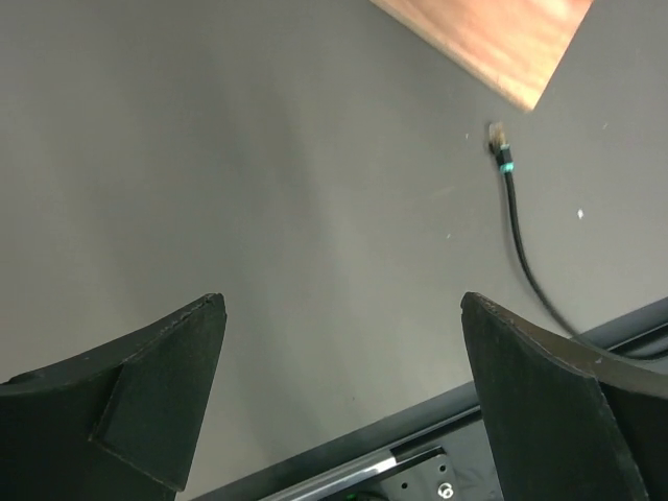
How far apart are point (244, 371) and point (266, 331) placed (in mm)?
40

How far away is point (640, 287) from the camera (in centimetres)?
42.2

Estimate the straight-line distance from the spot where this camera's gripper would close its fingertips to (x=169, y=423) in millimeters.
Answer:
68

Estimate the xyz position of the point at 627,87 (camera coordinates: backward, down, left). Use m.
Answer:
(-0.397, -0.162, -0.284)

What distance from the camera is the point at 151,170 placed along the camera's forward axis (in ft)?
1.063

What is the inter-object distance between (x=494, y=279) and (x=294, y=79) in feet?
0.840

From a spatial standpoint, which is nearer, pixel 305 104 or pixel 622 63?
pixel 305 104

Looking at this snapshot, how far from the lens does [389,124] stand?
1.168 feet

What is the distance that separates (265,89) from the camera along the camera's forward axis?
334 millimetres

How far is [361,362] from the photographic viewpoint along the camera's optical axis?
1.222ft

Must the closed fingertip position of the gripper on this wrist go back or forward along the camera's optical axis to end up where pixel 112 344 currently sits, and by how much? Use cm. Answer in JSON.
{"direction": "back", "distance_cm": 5.1}

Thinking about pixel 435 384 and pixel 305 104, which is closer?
pixel 305 104

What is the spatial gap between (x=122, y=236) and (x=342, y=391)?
23.1cm

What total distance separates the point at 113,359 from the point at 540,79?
405 millimetres

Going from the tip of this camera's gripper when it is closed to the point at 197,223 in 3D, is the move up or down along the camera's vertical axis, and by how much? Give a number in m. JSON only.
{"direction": "up", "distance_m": 0.042}

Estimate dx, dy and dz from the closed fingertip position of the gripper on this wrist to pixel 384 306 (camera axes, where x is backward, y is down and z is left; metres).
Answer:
(-0.222, 0.031, -0.040)

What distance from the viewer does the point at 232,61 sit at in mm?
327

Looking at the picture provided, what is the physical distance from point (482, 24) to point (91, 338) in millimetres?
424

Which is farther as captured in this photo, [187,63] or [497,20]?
[497,20]

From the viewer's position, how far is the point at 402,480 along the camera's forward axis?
38.4 centimetres

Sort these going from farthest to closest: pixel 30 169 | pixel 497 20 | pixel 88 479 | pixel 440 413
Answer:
pixel 440 413 > pixel 497 20 > pixel 30 169 > pixel 88 479

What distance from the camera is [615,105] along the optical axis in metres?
0.396

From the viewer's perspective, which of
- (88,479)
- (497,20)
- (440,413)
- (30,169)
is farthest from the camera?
(440,413)

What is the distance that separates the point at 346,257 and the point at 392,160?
0.095 metres

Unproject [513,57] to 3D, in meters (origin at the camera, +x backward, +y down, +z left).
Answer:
(-0.361, -0.173, -0.155)

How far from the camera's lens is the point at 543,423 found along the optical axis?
8.8cm

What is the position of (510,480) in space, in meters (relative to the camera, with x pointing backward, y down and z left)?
(-0.106, 0.061, -0.045)
